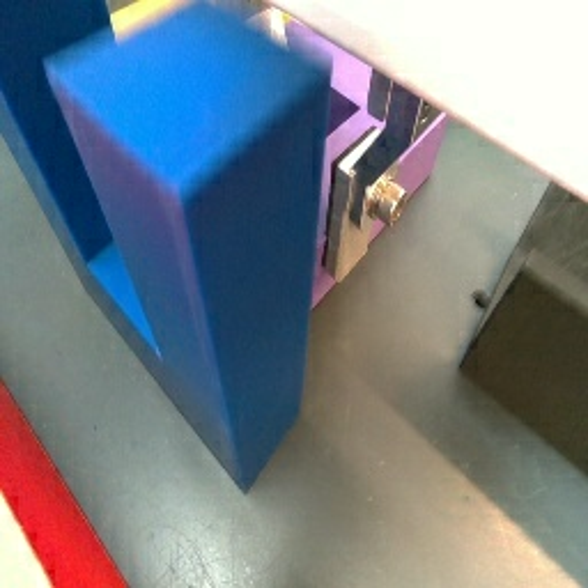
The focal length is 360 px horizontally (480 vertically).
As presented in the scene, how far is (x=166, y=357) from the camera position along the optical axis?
3.77 inches

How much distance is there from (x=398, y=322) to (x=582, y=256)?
8.2cm

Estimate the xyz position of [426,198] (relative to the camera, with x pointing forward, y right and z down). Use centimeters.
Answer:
(18.9, 7.3, -3.9)

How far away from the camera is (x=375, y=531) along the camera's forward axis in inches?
4.61

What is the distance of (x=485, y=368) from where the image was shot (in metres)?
0.13

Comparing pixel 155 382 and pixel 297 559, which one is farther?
pixel 155 382

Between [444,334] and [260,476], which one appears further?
[444,334]

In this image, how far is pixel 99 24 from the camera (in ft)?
0.30

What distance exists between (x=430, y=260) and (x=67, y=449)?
16.1 centimetres

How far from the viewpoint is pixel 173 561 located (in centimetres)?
11.2

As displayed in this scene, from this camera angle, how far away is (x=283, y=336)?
86mm

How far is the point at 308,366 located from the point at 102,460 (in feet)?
0.26

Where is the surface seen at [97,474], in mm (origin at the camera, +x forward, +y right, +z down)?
(123, -65, 46)

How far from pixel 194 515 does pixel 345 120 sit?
0.528 feet

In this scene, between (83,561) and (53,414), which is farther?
(53,414)

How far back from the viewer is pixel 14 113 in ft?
0.28

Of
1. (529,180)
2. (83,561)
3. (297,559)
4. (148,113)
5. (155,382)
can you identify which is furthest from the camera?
(529,180)

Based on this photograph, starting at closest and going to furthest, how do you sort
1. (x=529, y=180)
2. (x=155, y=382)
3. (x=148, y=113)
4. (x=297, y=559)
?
1. (x=148, y=113)
2. (x=297, y=559)
3. (x=155, y=382)
4. (x=529, y=180)

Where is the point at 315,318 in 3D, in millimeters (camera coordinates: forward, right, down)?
(154, 12, 7)

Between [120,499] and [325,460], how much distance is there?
0.07 m

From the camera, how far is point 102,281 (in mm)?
116

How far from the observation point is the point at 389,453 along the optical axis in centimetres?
12.9

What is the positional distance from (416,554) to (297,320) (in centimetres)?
7.4
